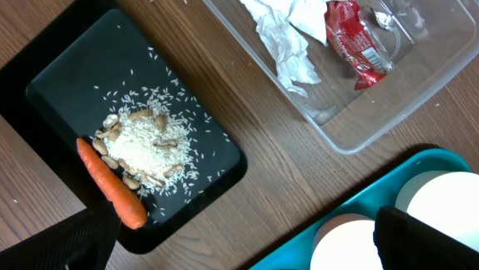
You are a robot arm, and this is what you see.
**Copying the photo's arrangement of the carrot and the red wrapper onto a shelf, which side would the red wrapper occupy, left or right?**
right

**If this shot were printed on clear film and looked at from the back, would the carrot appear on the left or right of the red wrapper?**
right

